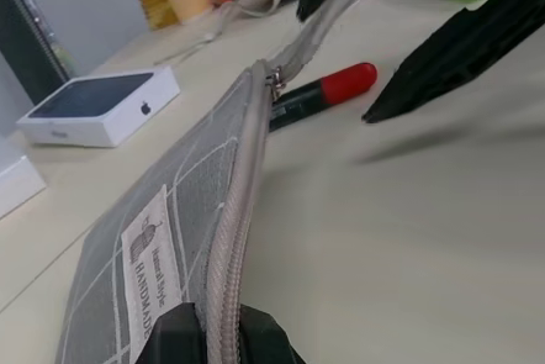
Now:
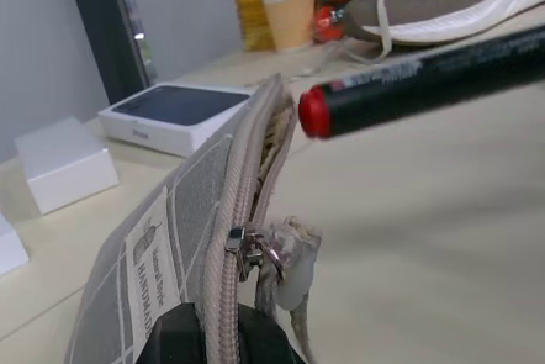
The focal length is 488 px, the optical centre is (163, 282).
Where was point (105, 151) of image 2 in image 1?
[24, 158]
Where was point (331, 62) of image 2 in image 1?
[229, 23]
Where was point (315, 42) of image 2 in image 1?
[214, 7]
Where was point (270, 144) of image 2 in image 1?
moved
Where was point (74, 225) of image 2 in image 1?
[9, 235]
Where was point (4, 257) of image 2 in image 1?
out of view
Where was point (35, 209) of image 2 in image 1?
out of view
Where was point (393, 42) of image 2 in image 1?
out of view
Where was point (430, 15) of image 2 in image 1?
out of view
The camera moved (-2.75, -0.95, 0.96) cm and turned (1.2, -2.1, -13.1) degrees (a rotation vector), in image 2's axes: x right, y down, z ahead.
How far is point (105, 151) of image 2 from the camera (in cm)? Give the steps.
Match in image 1: (24, 158)
Lens distortion: small
Corrected for the turn = (24, 158) rotated by (-1.2, 2.1, 13.1) degrees = (74, 144)
Disparity in x = 74 - 105 = -31 px
Pixels from centre = 74 - 163 = -89 px
Depth = (focal length * move right - pixels from centre * move ahead) / disparity = (488 * (-2.75) - (-89) * 0.96) / (-31) = (-1342 - (-85.44)) / (-31) = -1256.56 / (-31) = 40.5 cm
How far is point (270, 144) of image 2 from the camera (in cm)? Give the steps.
Match in image 1: it moved, so can't triangulate
Depth by eye ~ 11.4 cm
